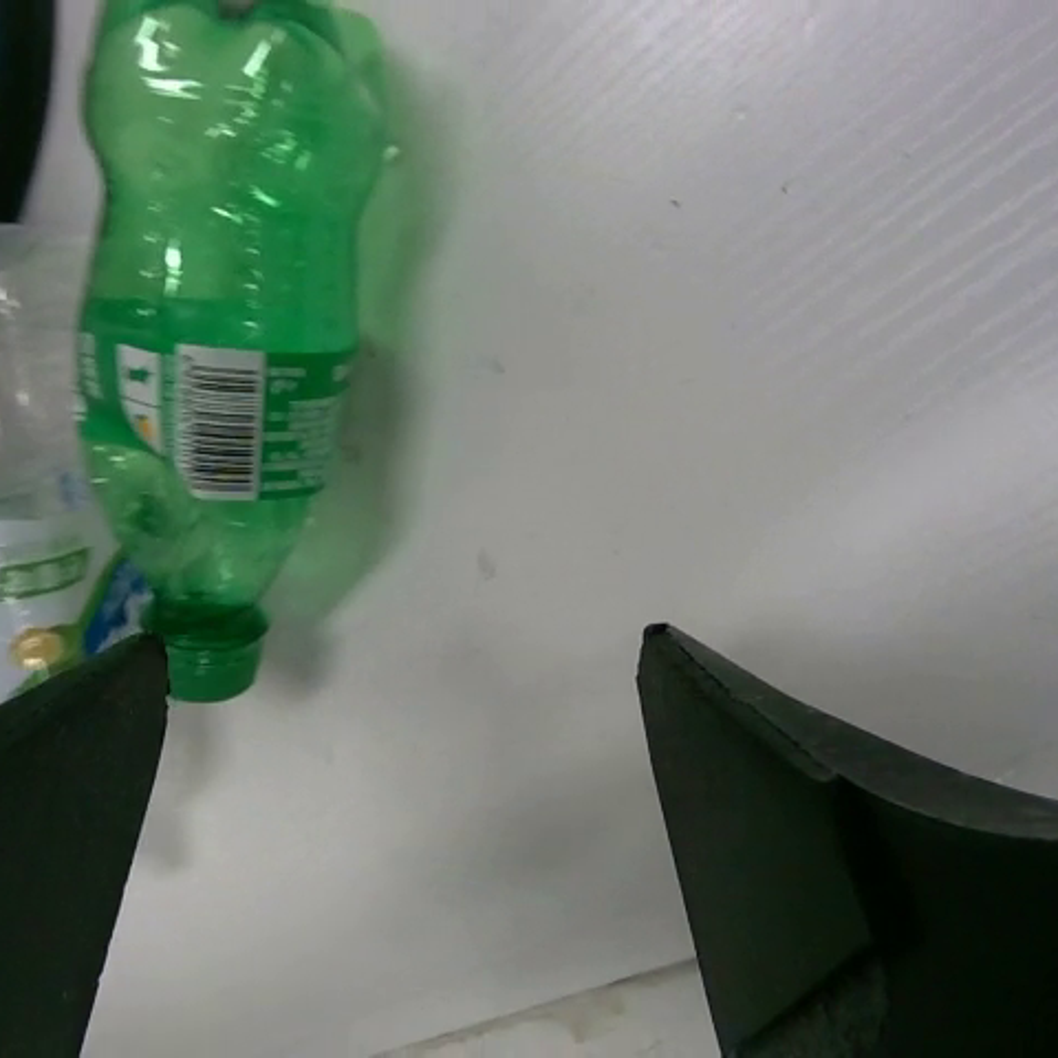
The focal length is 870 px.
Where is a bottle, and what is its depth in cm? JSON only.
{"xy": [236, 133], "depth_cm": 16.3}
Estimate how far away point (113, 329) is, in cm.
17.4
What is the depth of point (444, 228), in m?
0.199
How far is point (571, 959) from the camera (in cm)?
24.3
